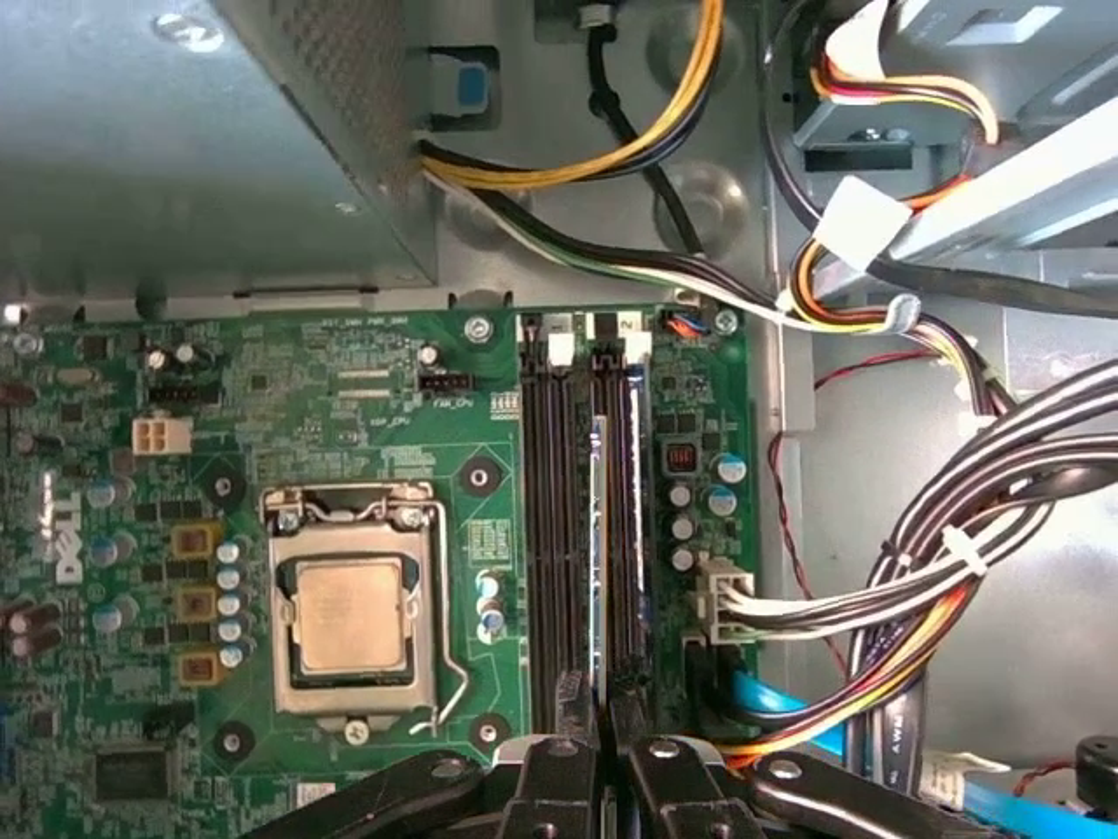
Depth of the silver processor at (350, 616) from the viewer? Around 20.0 cm.
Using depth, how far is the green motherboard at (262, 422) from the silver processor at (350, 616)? Around 6.3 cm.
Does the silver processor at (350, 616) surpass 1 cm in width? Yep.
